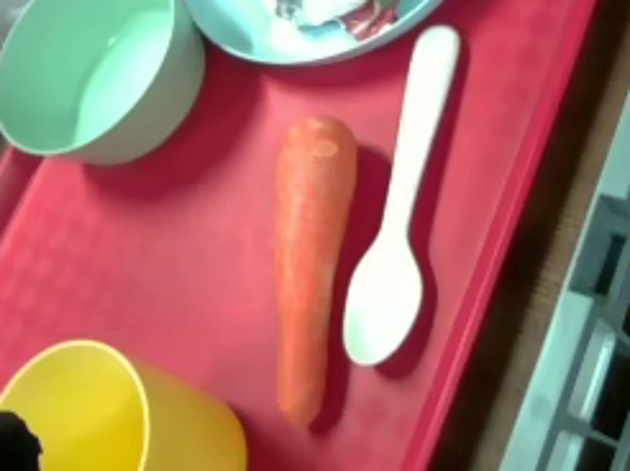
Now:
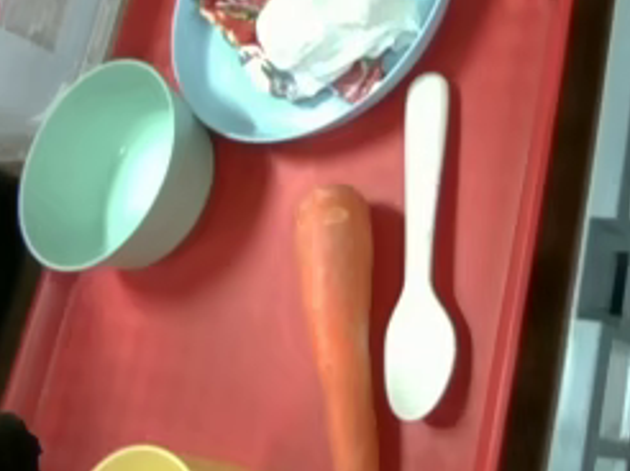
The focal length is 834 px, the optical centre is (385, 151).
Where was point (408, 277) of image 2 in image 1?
[385, 224]
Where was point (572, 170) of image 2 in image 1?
[569, 148]
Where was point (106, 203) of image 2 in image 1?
[83, 93]
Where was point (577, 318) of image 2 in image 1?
[568, 291]
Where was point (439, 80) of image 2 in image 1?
[451, 34]
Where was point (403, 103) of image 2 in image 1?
[410, 50]
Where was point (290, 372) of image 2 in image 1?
[247, 296]
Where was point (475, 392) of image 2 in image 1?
[432, 349]
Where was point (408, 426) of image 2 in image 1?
[359, 370]
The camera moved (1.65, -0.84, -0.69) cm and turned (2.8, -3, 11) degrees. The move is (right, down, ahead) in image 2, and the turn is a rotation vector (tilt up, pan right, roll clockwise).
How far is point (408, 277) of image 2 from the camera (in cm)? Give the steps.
In image 1: (385, 224)
Lens distortion: small
Without the rotation = (385, 224) rotated by (-2.8, 3, -11) degrees = (447, 260)
Disparity in x = 447 - 408 = 39 px
Pixels from centre = 447 - 385 = 62 px
Depth = (focal length * move right - pixels from centre * move ahead) / disparity = (834 * 1.65 - 62 * (-0.69)) / 39 = (1376.1 - (-42.78)) / 39 = 1418.88 / 39 = 36.4 cm
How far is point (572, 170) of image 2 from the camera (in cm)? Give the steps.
In image 1: (569, 148)
Lens distortion: small
Without the rotation = (569, 148) rotated by (-2.8, 3, -11) degrees = (615, 149)
Disparity in x = 615 - 572 = 43 px
Pixels from centre = 615 - 385 = 230 px
Depth = (focal length * move right - pixels from centre * move ahead) / disparity = (834 * 1.65 - 230 * (-0.69)) / 43 = (1376.1 - (-158.7)) / 43 = 1534.8 / 43 = 35.7 cm
